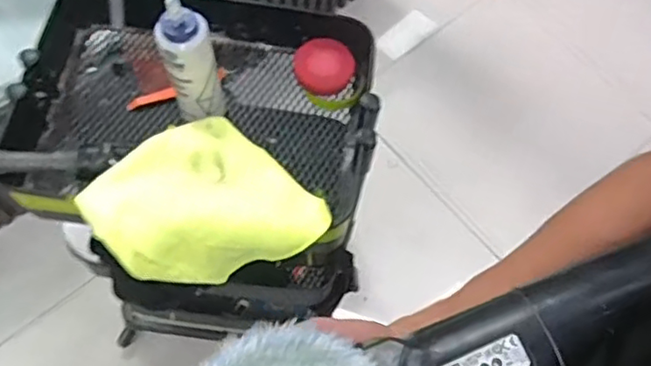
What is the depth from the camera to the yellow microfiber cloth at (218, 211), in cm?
71.8
